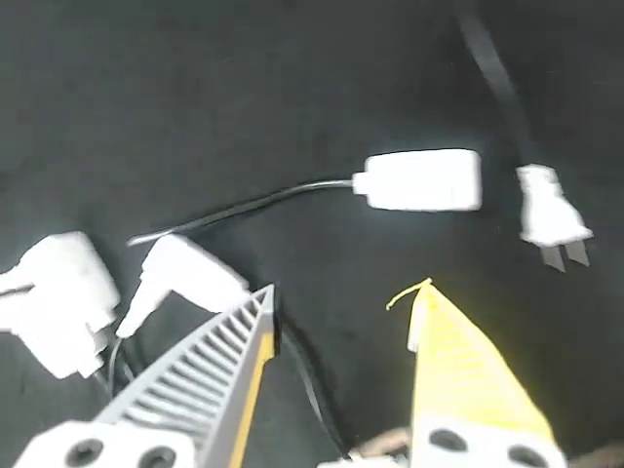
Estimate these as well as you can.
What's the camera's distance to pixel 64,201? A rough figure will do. Approx. 11 inches.
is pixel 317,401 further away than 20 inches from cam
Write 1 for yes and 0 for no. 0
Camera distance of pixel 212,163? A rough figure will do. Approx. 10 inches.
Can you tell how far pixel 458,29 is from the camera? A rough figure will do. Approx. 10 inches.
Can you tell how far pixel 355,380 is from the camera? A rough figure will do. Approx. 10 inches.
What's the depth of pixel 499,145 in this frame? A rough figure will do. Approx. 10 inches.
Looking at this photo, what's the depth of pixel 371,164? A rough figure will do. Approx. 9 inches.
